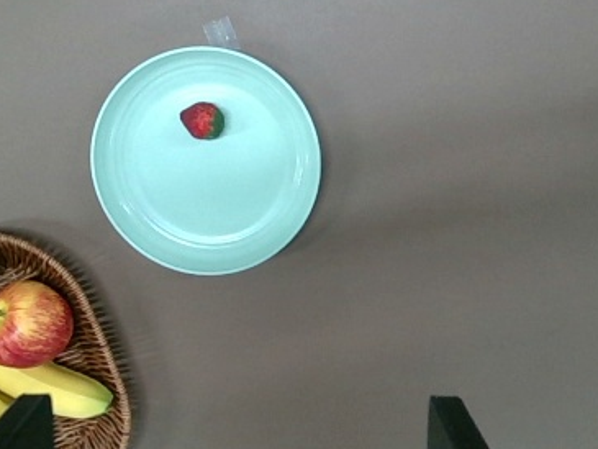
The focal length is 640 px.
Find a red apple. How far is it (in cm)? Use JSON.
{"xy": [25, 323], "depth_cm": 53.1}
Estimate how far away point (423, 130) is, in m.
0.547
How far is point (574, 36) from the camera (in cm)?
52.4
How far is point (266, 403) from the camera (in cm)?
60.7
